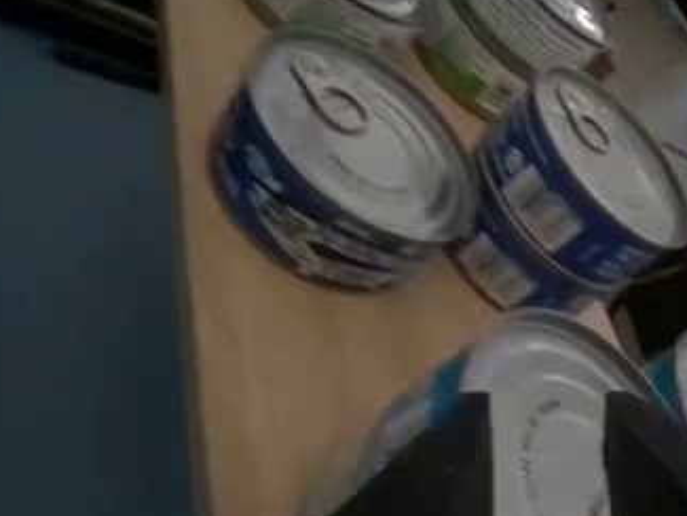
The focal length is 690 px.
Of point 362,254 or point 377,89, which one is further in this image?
point 377,89

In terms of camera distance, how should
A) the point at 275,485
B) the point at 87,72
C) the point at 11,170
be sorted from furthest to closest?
the point at 87,72 → the point at 11,170 → the point at 275,485

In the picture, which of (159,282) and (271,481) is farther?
(159,282)

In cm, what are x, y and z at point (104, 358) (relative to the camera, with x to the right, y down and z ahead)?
(-10.5, 4.6, 33.5)

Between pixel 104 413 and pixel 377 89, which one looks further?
pixel 104 413

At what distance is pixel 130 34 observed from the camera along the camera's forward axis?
17.57 inches

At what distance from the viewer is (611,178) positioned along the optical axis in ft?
0.779

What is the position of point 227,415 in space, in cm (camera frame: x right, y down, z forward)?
(-2.8, 4.0, 17.9)

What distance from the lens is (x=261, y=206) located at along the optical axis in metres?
0.209

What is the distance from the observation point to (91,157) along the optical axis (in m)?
0.400

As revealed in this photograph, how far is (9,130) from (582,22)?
0.287 m

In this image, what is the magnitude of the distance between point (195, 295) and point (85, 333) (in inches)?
6.44

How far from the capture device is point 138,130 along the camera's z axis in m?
0.429

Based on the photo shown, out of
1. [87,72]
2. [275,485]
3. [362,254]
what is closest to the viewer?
[275,485]

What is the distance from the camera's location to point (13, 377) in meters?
0.311

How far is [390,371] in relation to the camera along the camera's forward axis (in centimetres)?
21.5

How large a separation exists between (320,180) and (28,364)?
0.185 m

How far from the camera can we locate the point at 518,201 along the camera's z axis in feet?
0.779

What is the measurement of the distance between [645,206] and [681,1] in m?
6.009

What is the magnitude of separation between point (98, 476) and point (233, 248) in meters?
0.146

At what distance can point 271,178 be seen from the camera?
202mm

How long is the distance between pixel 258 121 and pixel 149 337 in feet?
0.598

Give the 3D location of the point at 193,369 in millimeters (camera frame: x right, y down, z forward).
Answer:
(-37, 29, 186)
